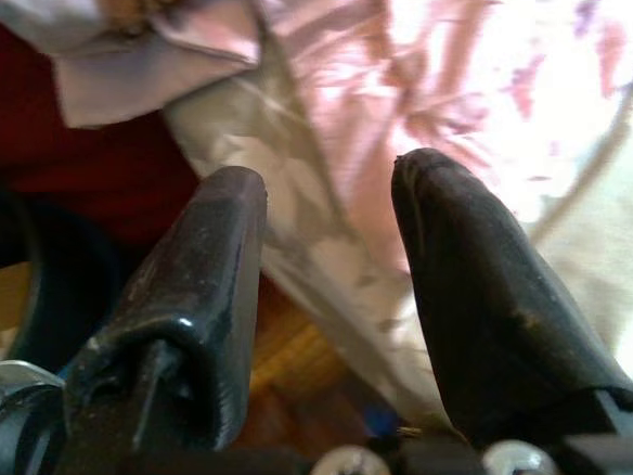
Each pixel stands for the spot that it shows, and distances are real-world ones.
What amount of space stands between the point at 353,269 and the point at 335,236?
0.078 ft

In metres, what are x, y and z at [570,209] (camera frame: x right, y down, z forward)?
(0.125, -0.014, 0.208)

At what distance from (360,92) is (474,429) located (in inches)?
8.33

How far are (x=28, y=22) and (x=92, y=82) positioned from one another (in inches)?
2.12

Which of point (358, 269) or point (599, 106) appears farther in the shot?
point (358, 269)

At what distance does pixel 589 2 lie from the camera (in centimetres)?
20.7

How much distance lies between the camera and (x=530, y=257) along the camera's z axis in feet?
0.199

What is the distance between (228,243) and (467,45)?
20.7 centimetres

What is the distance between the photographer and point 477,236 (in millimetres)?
64

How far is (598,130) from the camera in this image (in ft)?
0.682

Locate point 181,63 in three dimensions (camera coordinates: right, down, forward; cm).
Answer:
(-8.6, -11.1, 27.6)

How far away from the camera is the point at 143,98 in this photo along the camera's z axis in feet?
0.974

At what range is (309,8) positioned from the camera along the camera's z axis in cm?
24.7

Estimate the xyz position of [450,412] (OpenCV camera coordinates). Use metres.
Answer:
(0.023, 0.030, 0.073)

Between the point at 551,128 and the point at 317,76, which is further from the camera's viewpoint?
the point at 317,76

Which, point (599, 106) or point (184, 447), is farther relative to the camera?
point (599, 106)

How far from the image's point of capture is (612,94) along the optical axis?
21.2cm

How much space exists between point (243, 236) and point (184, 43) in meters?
0.234

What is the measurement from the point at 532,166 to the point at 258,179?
0.161 m

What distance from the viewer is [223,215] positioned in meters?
0.068

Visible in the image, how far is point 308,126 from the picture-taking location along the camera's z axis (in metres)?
0.273

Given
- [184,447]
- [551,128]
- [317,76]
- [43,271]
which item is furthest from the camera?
[43,271]

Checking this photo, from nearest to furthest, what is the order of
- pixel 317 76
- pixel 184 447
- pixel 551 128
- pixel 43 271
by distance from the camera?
pixel 184 447, pixel 551 128, pixel 317 76, pixel 43 271
